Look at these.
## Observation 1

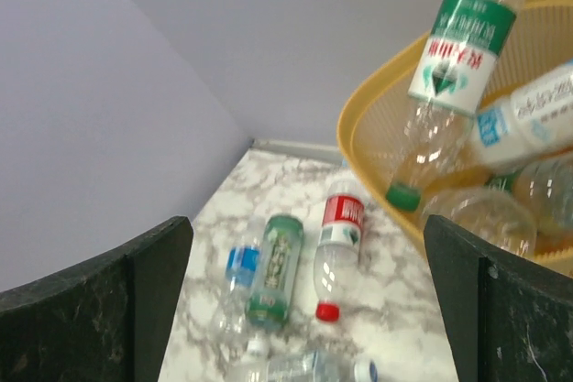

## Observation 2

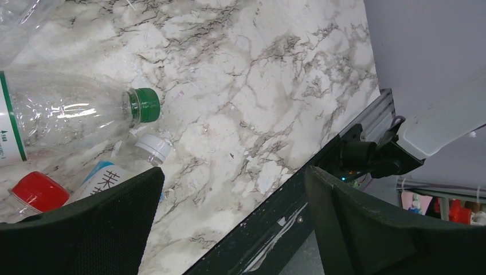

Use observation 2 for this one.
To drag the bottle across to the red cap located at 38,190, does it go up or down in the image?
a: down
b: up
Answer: a
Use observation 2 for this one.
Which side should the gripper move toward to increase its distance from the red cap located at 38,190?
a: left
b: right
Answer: b
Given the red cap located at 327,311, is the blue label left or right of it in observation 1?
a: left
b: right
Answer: b
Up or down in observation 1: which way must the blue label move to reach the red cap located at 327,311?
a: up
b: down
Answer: b
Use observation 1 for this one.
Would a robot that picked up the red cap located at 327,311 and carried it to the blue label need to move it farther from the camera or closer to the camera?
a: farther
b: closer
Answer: b
